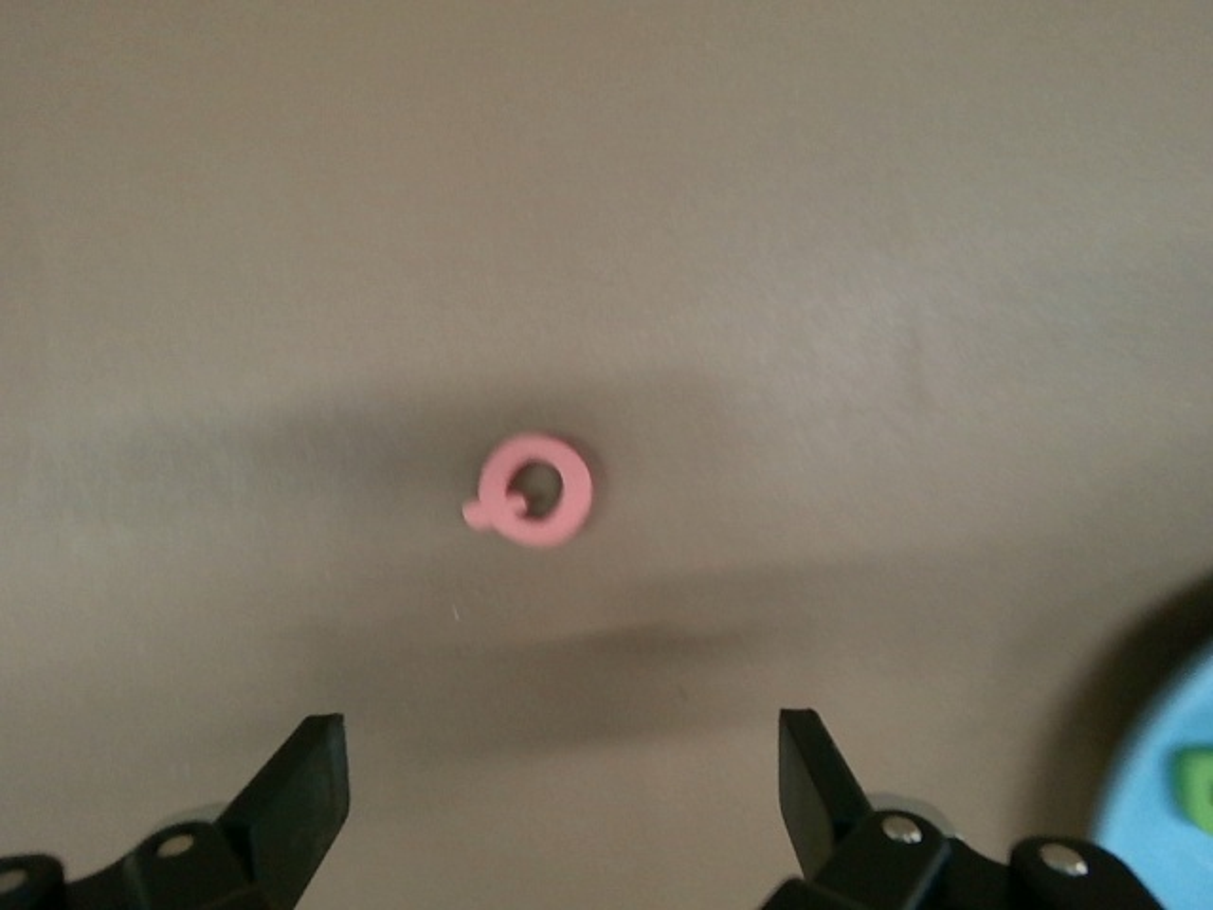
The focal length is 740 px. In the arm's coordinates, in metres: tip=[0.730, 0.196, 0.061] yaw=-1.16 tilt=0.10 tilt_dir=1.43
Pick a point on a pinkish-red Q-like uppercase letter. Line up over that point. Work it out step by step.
Pinkish-red Q-like uppercase letter: at (535, 493)
Spot straight below the gripper: (591, 638)
Error right in the image ≈ -0.017 m
Error up in the image ≈ 0.044 m
Image right, in the arm's axes = (cos(yaw), sin(yaw)) = (cos(-1.16), sin(-1.16)) = (0.399, -0.917)
Image up, in the arm's axes = (-sin(yaw), cos(yaw)) = (0.917, 0.399)
Move = error right * image right + error up * image up = -0.017 * (0.399, -0.917) + 0.044 * (0.917, 0.399) = (0.034, 0.033) m
Target = tip + move = (0.730, 0.196) + (0.034, 0.033) = (0.764, 0.229) m
Length of the move = sqrt(0.034^2 + 0.033^2) = 0.047 m
Lined up already (within 0.02 m)? 0.047 >= 0.02, so no
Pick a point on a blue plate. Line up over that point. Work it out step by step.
Blue plate: at (1160, 768)
Spot straight below the gripper: (591, 638)
Error right in the image ≈ 0.167 m
Error up in the image ≈ -0.036 m
Image right, in the arm's axes = (cos(yaw), sin(yaw)) = (cos(-1.16), sin(-1.16)) = (0.399, -0.917)
Image up, in the arm's axes = (-sin(yaw), cos(yaw)) = (0.917, 0.399)
Move = error right * image right + error up * image up = 0.167 * (0.399, -0.917) + (-0.036) * (0.917, 0.399) = (0.034, -0.168) m
Target = tip + move = (0.730, 0.196) + (0.034, -0.168) = (0.764, 0.028) m
Length of the move = sqrt(0.034^2 + (-0.168)^2) = 0.171 m
Lined up already (within 0.02 m)? 0.171 >= 0.02, so no
